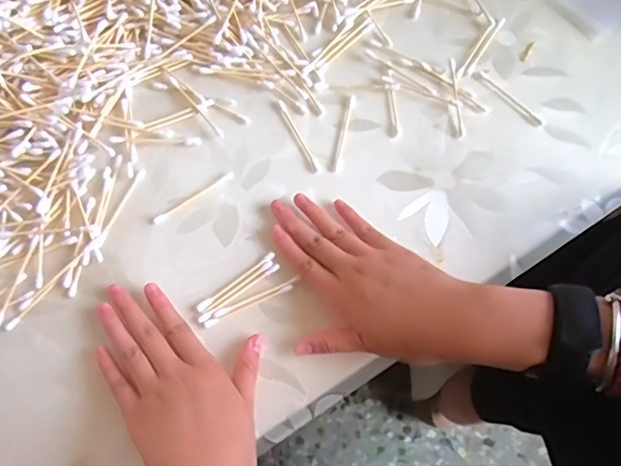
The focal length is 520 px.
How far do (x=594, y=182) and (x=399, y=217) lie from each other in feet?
0.523

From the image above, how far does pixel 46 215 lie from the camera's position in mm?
374

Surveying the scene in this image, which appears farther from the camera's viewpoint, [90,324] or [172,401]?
[90,324]

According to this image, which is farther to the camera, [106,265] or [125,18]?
[125,18]

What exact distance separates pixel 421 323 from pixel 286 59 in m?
0.244

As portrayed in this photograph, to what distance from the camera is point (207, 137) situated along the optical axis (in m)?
0.412

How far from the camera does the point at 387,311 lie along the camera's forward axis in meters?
0.334

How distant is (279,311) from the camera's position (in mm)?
376

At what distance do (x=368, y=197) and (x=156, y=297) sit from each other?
0.177m

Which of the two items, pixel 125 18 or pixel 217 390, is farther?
pixel 125 18

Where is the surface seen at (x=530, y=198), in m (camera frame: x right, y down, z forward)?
(0.173, -0.027, 0.419)

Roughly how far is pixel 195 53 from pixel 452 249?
0.259 m

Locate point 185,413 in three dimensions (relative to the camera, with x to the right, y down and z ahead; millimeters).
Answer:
(-75, 107, 308)

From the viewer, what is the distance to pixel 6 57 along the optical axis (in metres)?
0.388

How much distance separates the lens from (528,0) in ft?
1.547

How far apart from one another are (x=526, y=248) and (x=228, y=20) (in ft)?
0.985

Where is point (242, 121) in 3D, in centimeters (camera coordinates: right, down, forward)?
(-5.5, -9.0, 42.0)

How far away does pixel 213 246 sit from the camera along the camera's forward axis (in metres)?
0.387

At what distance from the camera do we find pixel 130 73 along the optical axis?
1.367 ft

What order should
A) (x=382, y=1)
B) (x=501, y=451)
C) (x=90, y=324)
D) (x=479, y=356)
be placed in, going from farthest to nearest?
1. (x=501, y=451)
2. (x=382, y=1)
3. (x=90, y=324)
4. (x=479, y=356)

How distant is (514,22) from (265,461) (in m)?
0.605

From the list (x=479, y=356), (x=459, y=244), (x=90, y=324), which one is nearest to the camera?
(x=479, y=356)

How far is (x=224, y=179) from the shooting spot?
404mm
